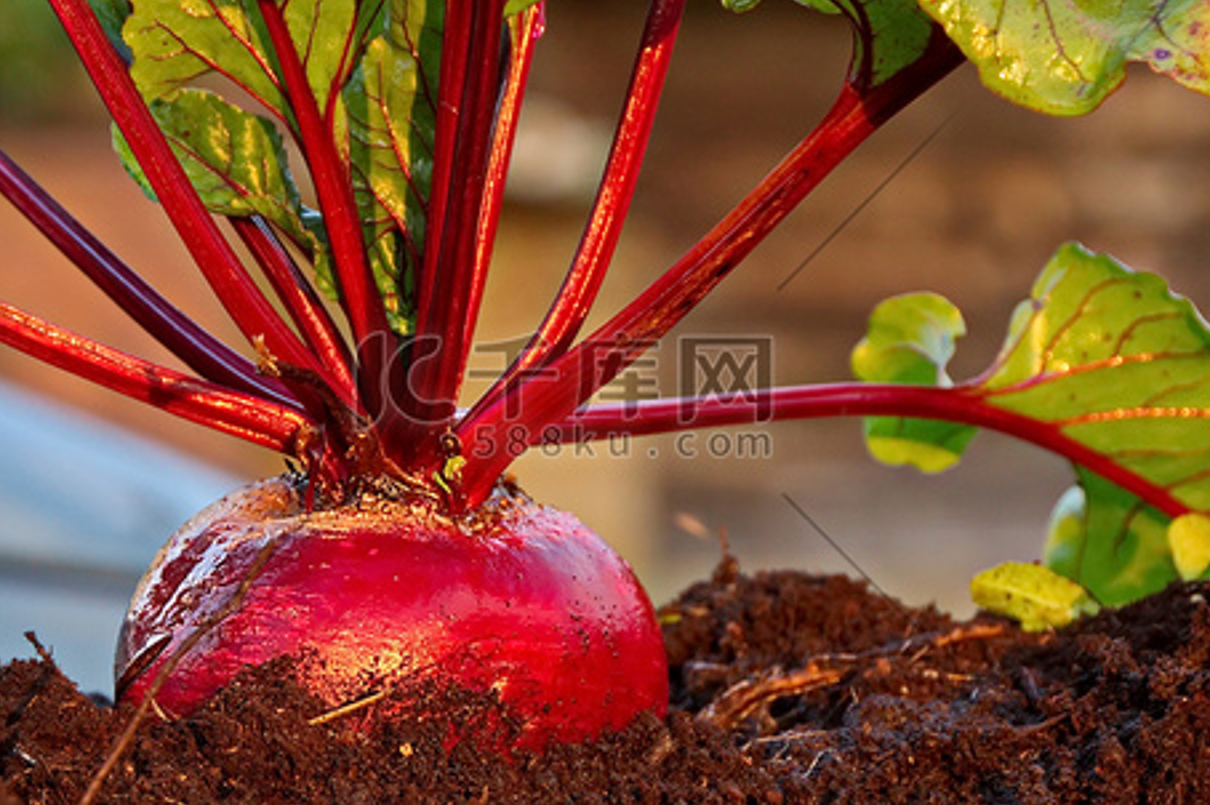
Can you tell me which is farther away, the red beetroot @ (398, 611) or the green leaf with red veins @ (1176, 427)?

green leaf with red veins

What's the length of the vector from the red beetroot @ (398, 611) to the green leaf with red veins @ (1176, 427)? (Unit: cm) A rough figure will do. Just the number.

14

